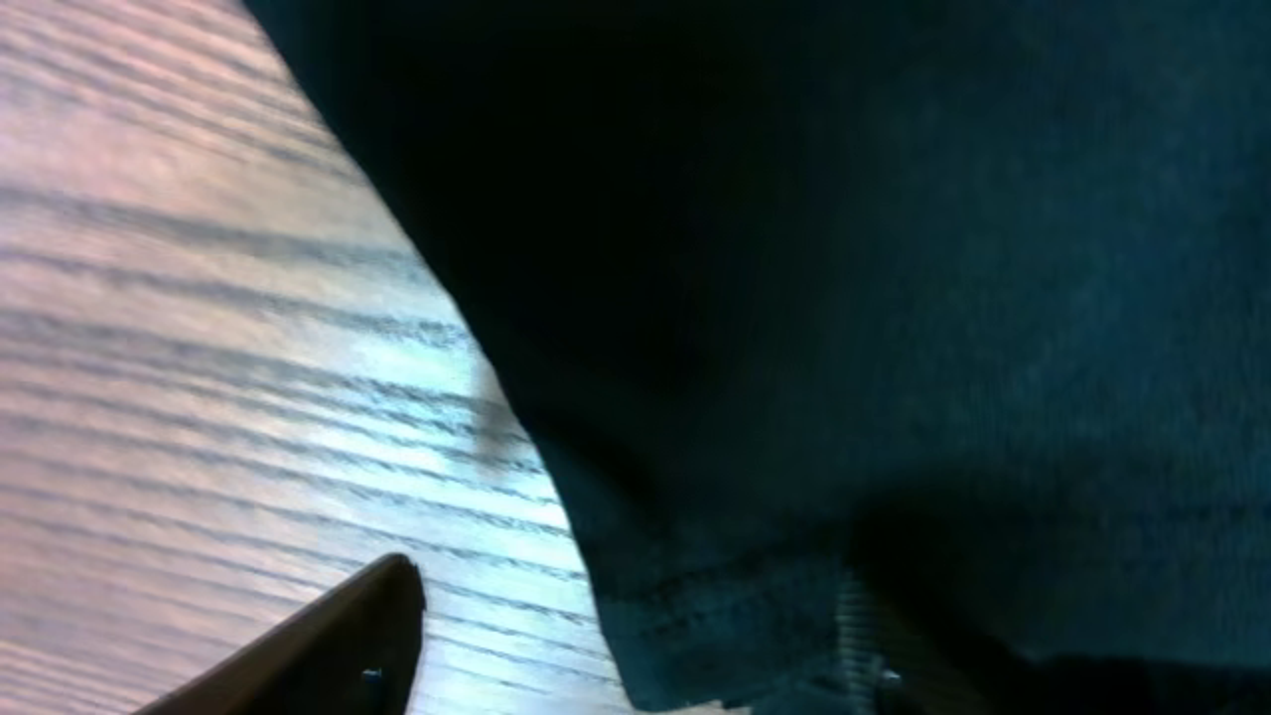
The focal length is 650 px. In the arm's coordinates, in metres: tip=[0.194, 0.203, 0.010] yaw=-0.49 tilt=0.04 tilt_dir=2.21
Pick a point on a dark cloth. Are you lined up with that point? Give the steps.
Dark cloth: at (845, 241)
Spot straight below the gripper: (633, 517)
Offset right in the picture ≈ 0.029 m
Offset up in the picture ≈ 0.050 m
Picture right, in the arm's axes = (cos(yaw), sin(yaw)) = (cos(-0.49), sin(-0.49)) = (0.882, -0.471)
Picture up, in the arm's axes = (-sin(yaw), cos(yaw)) = (0.471, 0.882)
Move = offset right × picture right + offset up × picture up = 0.029 × (0.882, -0.471) + 0.050 × (0.471, 0.882) = (0.049, 0.030) m
New position = tip + move = (0.194, 0.203) + (0.049, 0.030) = (0.243, 0.233) m
Length of the move = √(0.049² + 0.030²) = 0.057 m
Lined up (within 0.02 m)? 0.057 ≥ 0.02, so no
